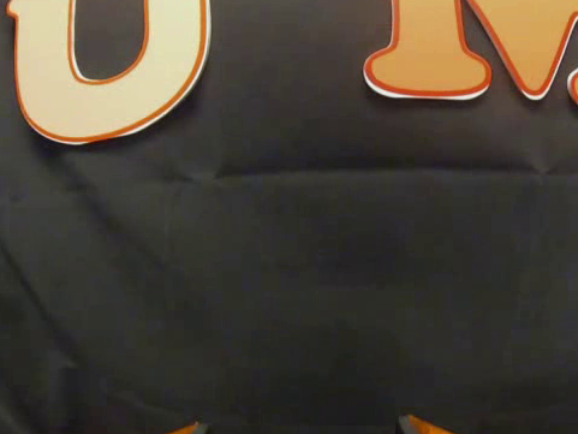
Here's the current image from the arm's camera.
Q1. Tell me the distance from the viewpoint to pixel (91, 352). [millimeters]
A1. 462 mm.

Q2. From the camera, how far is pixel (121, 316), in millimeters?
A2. 433 mm.

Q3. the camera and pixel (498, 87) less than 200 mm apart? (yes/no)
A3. No.

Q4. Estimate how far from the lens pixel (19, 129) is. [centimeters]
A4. 40.2 cm.

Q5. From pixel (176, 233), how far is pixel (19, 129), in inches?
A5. 10.7 in.

